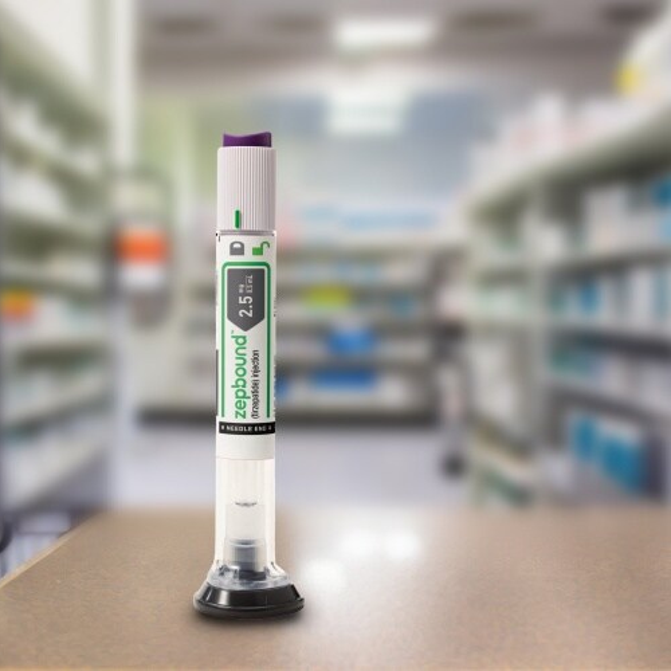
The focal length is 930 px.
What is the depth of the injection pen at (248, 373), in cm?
59.1
